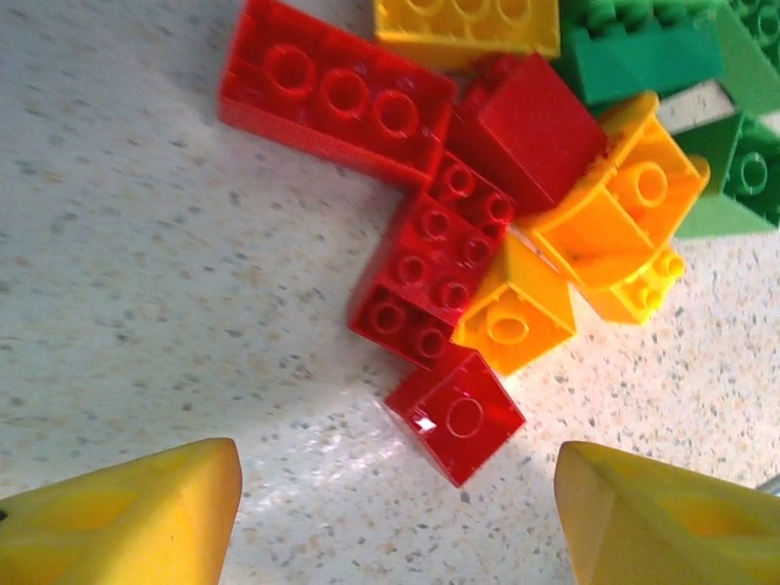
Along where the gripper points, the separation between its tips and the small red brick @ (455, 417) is 0.047 meters.
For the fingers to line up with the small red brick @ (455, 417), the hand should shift 0.018 meters to the right.
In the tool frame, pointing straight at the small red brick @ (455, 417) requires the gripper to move down.
